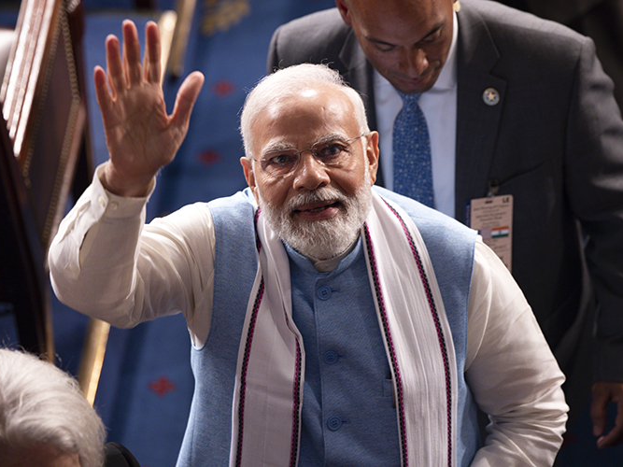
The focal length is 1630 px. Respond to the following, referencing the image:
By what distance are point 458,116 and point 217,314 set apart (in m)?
1.15

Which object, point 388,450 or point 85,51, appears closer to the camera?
point 388,450

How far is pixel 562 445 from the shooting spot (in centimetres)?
565

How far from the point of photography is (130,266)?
116 inches

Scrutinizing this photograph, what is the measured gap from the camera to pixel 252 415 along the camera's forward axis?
323cm

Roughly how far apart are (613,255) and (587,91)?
17.0 inches

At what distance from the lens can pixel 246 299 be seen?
10.7 feet

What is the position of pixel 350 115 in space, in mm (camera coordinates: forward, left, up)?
(3287, -79, 239)

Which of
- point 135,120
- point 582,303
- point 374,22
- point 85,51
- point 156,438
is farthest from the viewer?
point 85,51

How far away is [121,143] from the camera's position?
9.30 feet

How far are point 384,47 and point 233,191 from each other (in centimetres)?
331

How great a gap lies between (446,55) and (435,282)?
92 cm

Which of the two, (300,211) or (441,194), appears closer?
(300,211)

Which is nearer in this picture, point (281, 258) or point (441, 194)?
point (281, 258)

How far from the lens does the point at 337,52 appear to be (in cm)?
437

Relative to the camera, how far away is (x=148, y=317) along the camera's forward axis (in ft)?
10.8

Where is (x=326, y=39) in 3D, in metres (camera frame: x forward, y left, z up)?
(4.40, -0.04, 0.52)

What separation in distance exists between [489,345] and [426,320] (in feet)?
0.55

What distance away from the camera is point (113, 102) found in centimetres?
289

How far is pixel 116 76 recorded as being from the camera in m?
2.87

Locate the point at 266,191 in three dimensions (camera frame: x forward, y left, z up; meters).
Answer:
(3.23, 0.09, 0.08)

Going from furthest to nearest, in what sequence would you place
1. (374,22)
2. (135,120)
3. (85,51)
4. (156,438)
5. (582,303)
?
1. (85,51)
2. (156,438)
3. (582,303)
4. (374,22)
5. (135,120)

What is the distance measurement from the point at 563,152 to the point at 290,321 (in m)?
1.23
